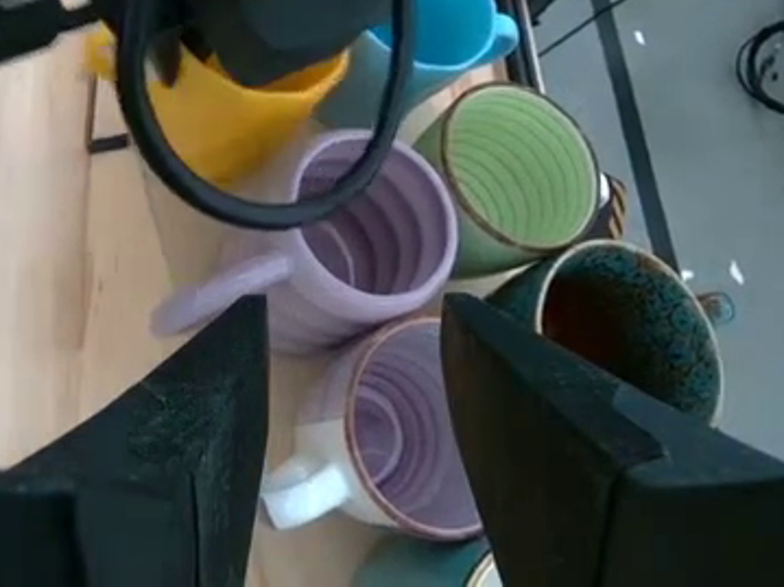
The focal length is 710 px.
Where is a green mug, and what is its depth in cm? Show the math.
Location: (507, 149)
Opposite edges: (482, 85), (538, 258)
Apparent span = √((538 − 482)² + (258 − 85)²) = 182 px
True span ≈ 8.9 cm
Distance from the camera = focal length × true span / apparent span = 710 × 8.9 / 182 = 34.7 cm
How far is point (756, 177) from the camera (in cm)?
197.2
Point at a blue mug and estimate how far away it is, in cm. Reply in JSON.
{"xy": [468, 33], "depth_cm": 38.8}
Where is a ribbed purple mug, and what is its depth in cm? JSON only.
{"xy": [381, 236], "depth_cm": 33.9}
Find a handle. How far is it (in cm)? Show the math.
Location: (197, 304)
Opposite edges: (150, 326), (288, 259)
Apparent span = √((288 − 150)² + (326 − 259)²) = 153 px
True span ≈ 6.8 cm
Distance from the camera = focal length × true span / apparent span = 710 × 6.8 / 153 = 31.6 cm
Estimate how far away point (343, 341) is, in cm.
32.1
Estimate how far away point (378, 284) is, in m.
0.332
